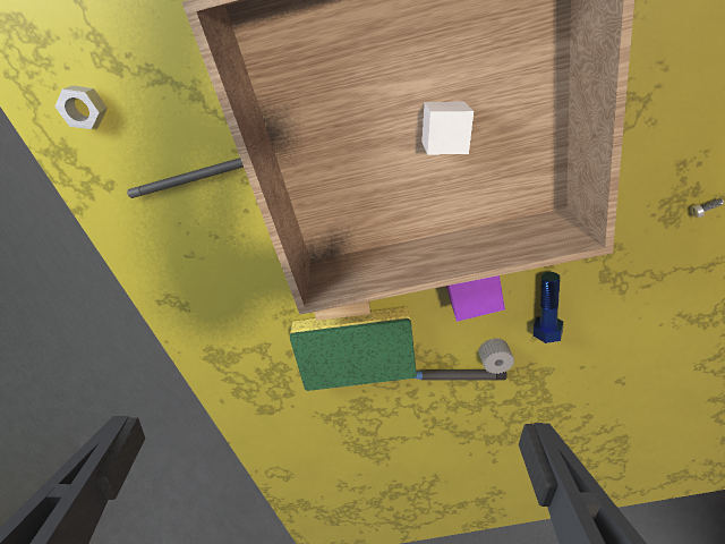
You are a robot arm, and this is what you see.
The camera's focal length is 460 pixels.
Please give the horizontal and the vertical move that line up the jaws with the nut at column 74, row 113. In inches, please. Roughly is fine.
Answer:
8 to the left and 1 up
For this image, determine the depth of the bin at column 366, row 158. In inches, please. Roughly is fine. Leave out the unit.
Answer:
14
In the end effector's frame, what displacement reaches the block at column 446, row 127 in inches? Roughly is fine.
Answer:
3 to the right, 0 up and 10 forward
